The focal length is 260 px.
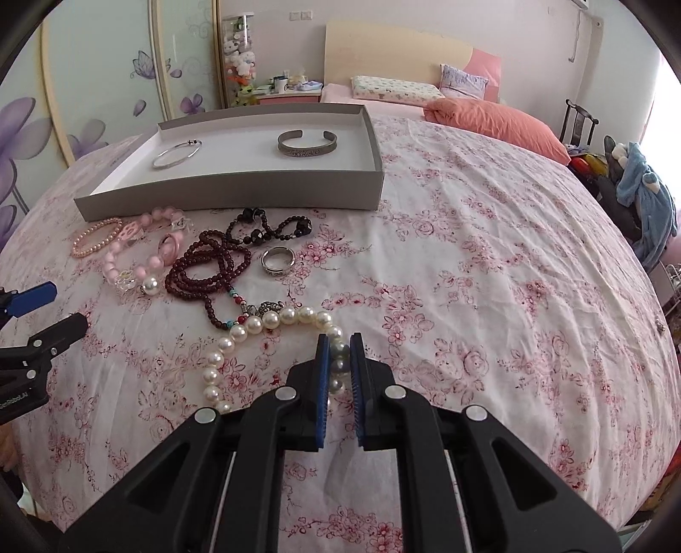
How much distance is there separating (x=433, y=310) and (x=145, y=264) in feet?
0.663

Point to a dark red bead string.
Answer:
(204, 272)

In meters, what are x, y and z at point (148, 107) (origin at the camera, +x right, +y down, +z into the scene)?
(-1.051, -0.928, 0.926)

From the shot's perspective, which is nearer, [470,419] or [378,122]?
[470,419]

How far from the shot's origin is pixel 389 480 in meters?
0.088

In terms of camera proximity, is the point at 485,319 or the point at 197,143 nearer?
the point at 485,319

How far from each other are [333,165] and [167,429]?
25.1cm

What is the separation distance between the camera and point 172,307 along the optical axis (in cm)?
13.8

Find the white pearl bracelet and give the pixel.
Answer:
[256,330]

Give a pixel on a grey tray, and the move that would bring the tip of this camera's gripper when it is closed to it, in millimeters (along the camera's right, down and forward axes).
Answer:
(230, 197), offset (-85, -97, 55)

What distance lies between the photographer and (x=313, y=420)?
0.231 ft

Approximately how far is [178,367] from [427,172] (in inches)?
10.77

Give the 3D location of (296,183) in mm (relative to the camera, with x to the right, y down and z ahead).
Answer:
(-30, -66, 177)

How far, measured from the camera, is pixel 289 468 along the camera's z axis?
0.297 ft

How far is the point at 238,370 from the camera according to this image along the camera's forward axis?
0.118 metres

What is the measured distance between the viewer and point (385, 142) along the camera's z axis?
0.960 feet

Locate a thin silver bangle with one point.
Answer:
(177,154)

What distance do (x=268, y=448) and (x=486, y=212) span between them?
0.801 feet

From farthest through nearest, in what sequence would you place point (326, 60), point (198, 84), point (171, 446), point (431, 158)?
point (326, 60), point (198, 84), point (431, 158), point (171, 446)

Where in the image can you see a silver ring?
(278,260)

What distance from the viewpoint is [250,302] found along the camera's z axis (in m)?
0.144

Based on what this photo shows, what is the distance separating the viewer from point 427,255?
17.3cm

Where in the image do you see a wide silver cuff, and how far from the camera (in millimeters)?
(307,144), 272 millimeters
